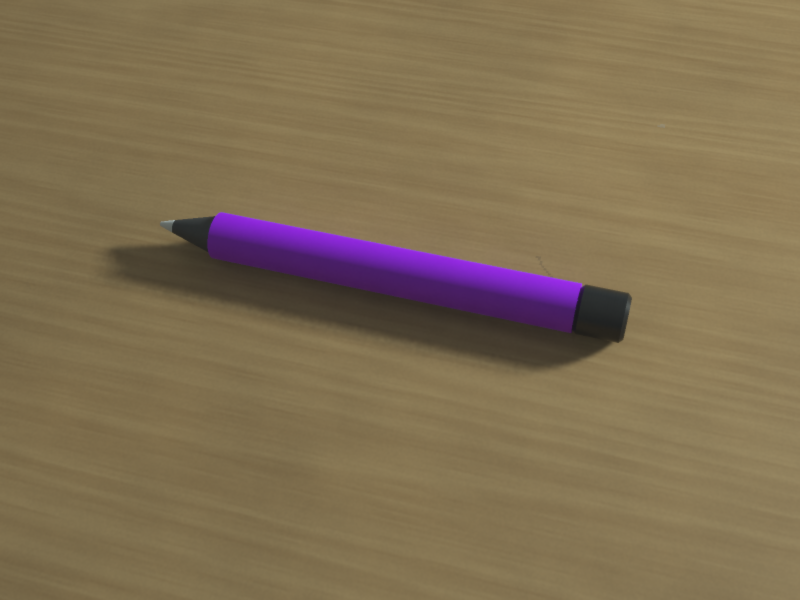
Question: How far away does the marker at (411, 274) sit from the point where this was shot?
Answer: Approximately 0.252 m.

Question: Calculate the distance from the marker at (411, 274) to pixel (355, 271).
Answer: Approximately 0.015 m.

Question: what depth is pixel (514, 167) at
Answer: Approximately 0.286 m.

Question: Depth reading at pixel (355, 271)?
Answer: Approximately 0.255 m.

